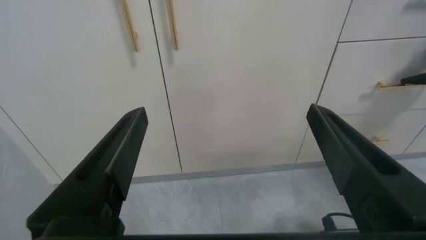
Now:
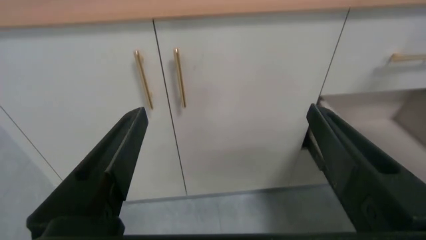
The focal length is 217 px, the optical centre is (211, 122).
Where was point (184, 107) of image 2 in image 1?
[175, 49]
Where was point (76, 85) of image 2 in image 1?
[41, 15]
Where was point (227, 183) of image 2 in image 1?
[228, 157]
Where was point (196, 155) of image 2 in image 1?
[191, 119]
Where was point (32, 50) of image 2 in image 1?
out of view
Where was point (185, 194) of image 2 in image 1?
[180, 171]
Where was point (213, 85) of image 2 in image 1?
[210, 22]
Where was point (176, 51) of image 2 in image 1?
out of view
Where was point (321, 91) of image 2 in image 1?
[337, 36]
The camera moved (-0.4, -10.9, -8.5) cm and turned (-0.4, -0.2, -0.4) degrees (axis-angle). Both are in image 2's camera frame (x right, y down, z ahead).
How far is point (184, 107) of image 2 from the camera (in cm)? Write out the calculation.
Same point in image 1: (175, 49)
Lens distortion: small
Corrected for the turn = (175, 49) rotated by (0.4, 0.2, 0.4) degrees = (176, 47)
Disparity in y = 47 − 107 = -60 px
Pixels from centre = 47 − 122 = -75 px
Depth = (focal length × move down − pixels from centre × move ahead) / disparity = (217 × (-10.9) − (-75) × (-8.5)) / (-60) = (-2365.3 − 637.5) / (-60) = -3002.8 / (-60) = 50.0 cm
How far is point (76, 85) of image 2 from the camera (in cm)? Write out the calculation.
Same point in image 1: (41, 15)
Lens distortion: small
Corrected for the turn = (41, 15) rotated by (0.4, 0.2, 0.4) degrees = (42, 12)
Disparity in y = 12 − 85 = -73 px
Pixels from centre = 12 − 122 = -110 px
Depth = (focal length × move down − pixels from centre × move ahead) / disparity = (217 × (-10.9) − (-110) × (-8.5)) / (-73) = (-2365.3 − 935) / (-73) = -3300.3 / (-73) = 45.2 cm
